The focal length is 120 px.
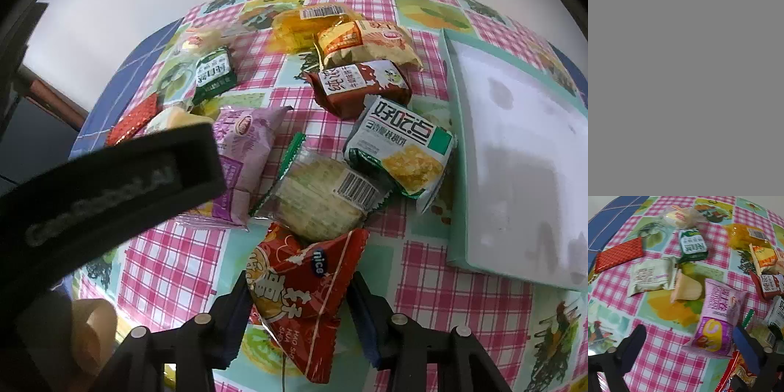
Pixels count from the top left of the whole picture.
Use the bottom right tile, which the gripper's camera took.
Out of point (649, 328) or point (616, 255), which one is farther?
point (616, 255)

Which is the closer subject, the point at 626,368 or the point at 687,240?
the point at 626,368

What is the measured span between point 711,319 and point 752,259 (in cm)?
16.0

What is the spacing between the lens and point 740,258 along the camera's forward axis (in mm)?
203

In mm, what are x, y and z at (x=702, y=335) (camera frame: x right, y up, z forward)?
(19, -47, 126)

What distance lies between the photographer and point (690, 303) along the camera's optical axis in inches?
6.89

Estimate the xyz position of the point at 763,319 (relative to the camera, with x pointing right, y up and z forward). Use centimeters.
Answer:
(12.9, -4.2, 16.0)

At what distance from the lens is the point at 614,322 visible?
6.50 inches

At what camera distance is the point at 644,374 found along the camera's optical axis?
13.3cm

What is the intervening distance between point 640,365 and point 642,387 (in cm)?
3.7

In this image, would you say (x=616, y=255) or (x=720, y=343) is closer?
(x=720, y=343)

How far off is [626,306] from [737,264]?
207 millimetres

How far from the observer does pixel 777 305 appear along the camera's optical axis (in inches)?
5.58

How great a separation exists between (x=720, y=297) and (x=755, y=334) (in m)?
0.074

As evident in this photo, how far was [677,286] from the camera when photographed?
14.5 cm

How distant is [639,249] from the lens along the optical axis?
0.208 meters

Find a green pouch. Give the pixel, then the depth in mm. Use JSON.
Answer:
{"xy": [693, 245], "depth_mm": 183}

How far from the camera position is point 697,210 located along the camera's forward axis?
25.4cm

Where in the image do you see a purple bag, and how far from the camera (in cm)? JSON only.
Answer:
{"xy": [717, 315], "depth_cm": 13.1}
